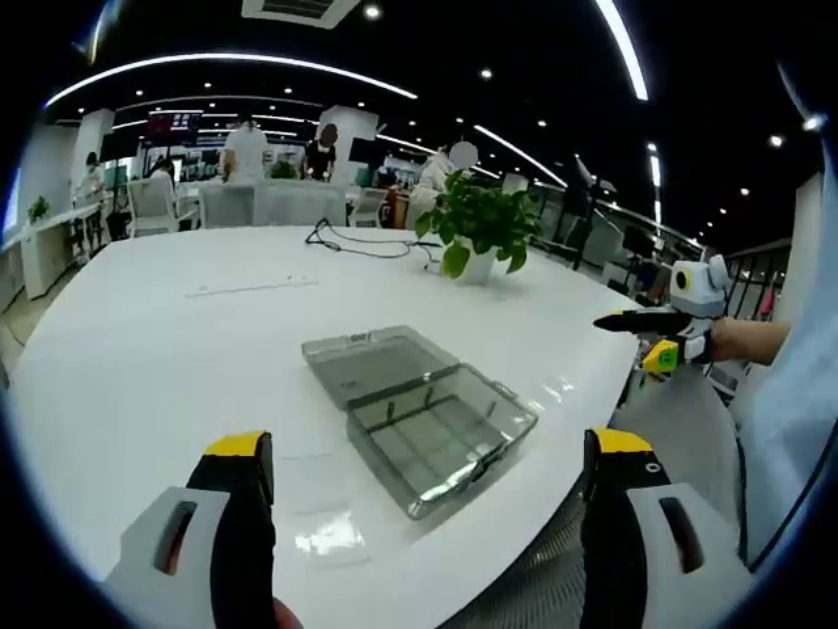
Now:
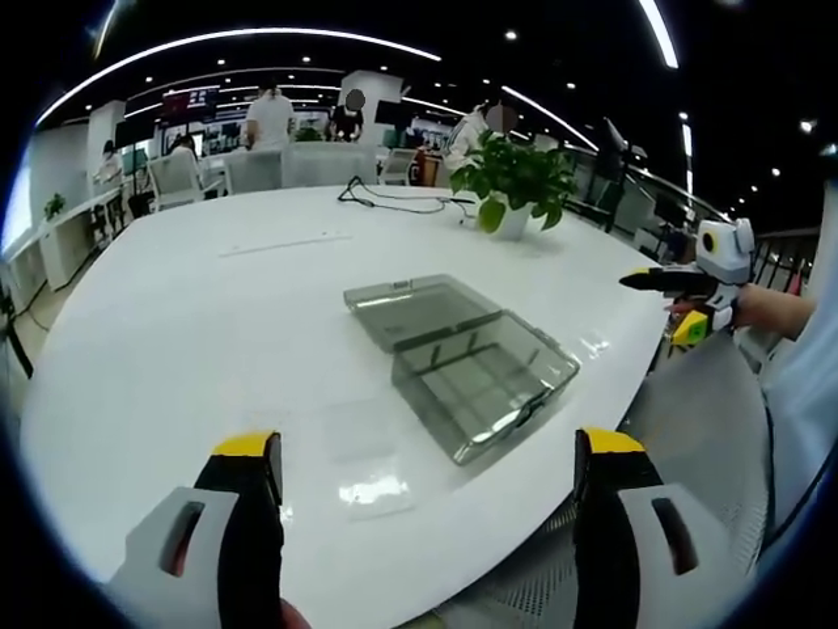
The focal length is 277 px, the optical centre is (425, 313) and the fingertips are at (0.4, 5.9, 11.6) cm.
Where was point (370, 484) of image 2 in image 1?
[326, 535]
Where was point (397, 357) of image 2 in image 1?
[350, 414]
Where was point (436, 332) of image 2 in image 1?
[392, 387]
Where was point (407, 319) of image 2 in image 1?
[364, 373]
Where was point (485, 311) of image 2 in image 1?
[442, 364]
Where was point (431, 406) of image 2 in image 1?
[383, 464]
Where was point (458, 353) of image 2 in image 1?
[415, 407]
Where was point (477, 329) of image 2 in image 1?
[434, 383]
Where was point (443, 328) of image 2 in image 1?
[398, 383]
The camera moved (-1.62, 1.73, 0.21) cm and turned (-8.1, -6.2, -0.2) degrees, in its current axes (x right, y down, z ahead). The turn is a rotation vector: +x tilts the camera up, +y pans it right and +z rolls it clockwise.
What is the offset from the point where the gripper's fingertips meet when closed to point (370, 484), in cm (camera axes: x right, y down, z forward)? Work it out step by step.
Same point in image 1: (326, 535)
Lens distortion: too large to triangulate
Depth by eye ≈ 17.3 cm
Right of the camera ≈ -4.1 cm
Down from the camera ≈ 12.6 cm
Offset = (right, down, depth) - fingertips = (-4.1, 12.6, 17.3) - (0.4, 5.9, 11.6) = (-4.5, 6.7, 5.7) cm
Would the fingertips close on that exact spot? no
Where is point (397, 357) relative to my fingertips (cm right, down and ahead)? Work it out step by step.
Same point in image 1: (350, 414)
Lens distortion: too large to triangulate
Depth by eye ≈ 22.9 cm
Right of the camera = (x - centre x) · depth / focal length = (397 - 425) · 22.9 / 277 = -2.3 cm
Down from the camera = (y - centre y) · depth / focal length = (357 - 313) · 22.9 / 277 = 3.6 cm
Offset = (right, down, depth) - fingertips = (-2.3, 3.6, 22.9) - (0.4, 5.9, 11.6) = (-2.7, -2.3, 11.3) cm
Would the fingertips close on that exact spot? no
